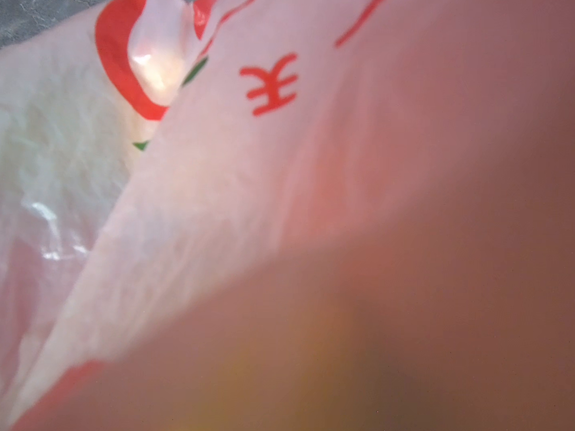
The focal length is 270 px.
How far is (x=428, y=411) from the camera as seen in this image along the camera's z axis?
2.26 inches

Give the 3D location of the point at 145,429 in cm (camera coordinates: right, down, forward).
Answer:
(-3.4, 4.7, 6.2)

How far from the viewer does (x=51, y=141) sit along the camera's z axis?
0.071 m

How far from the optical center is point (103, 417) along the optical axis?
0.065 m

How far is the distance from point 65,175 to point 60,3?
0.215m

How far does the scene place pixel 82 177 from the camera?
7.2 cm

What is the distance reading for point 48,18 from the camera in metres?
0.187

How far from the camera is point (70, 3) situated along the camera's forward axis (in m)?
0.188

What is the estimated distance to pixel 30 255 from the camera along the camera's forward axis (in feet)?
0.220

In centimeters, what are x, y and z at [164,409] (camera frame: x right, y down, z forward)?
(-3.0, 4.4, 6.3)

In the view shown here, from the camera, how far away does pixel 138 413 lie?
6.4 centimetres

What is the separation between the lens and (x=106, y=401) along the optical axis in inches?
2.64

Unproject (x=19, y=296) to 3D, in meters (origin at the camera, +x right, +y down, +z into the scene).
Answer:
(-0.073, 0.021, 0.066)
